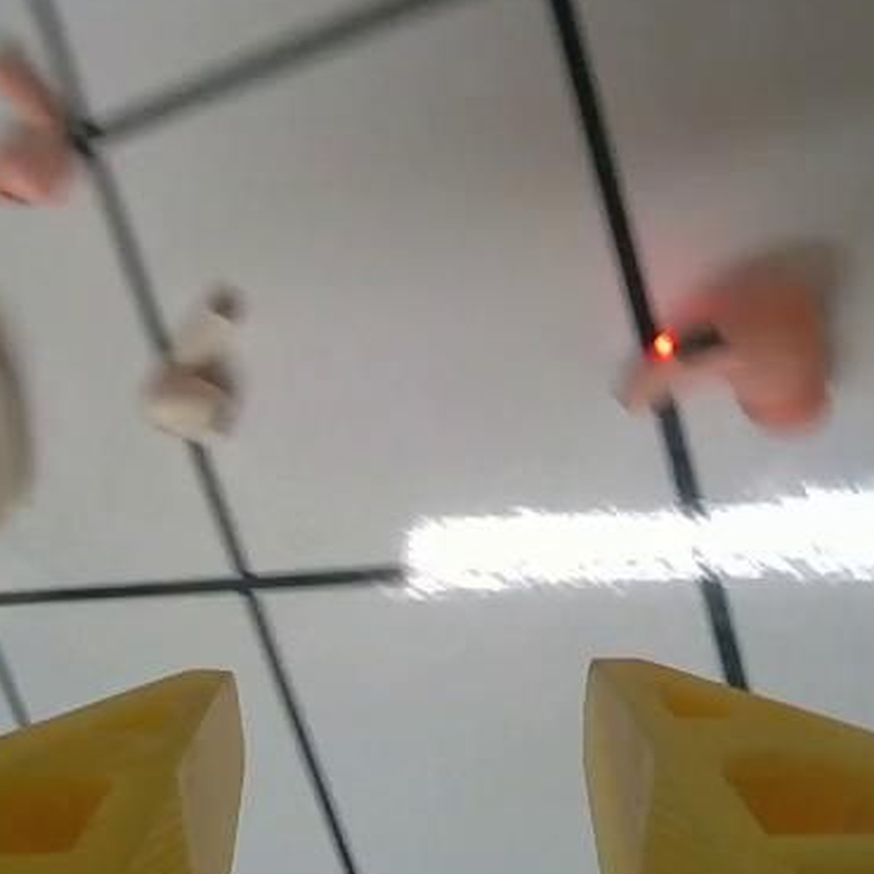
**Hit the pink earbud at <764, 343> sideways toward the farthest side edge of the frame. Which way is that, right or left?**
Left.

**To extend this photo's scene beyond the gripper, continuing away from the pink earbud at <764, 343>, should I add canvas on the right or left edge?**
Left.

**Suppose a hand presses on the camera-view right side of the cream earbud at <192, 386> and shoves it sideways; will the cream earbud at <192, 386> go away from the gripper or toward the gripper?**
Away from the gripper.

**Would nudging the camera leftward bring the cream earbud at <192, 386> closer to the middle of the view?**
Yes.

